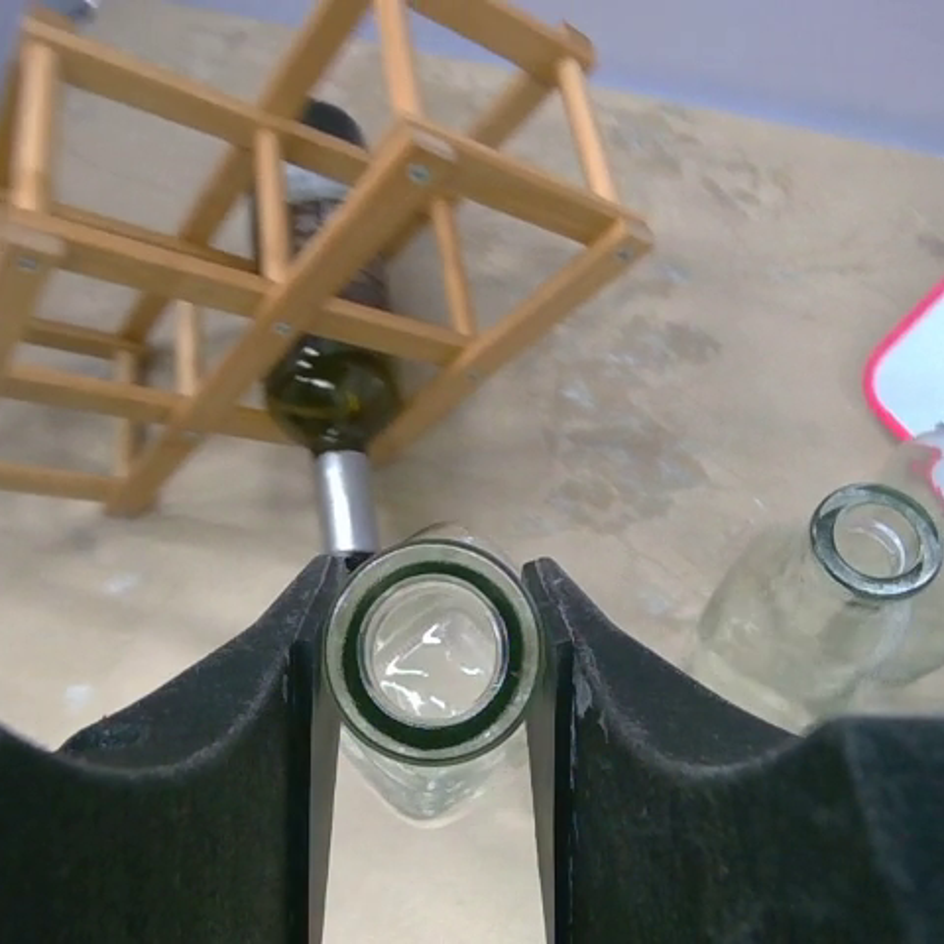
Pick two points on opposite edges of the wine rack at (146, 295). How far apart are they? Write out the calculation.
Real size ≈ 23.2 cm
Edges: (137, 59), (155, 496)
Size in the image = √((155 - 137)² + (496 - 59)²) = 437 px
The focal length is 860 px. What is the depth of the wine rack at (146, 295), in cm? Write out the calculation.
Depth = focal length · real size / size in the image = 860 · 23.2 / 437 = 45.7 cm
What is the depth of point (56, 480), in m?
0.49
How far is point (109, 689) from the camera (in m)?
0.49
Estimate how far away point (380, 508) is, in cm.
50.6
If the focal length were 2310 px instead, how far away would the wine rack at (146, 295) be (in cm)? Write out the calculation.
Depth = focal length · real size / size in the image = 2310 · 23.2 / 437 = 122.6 cm
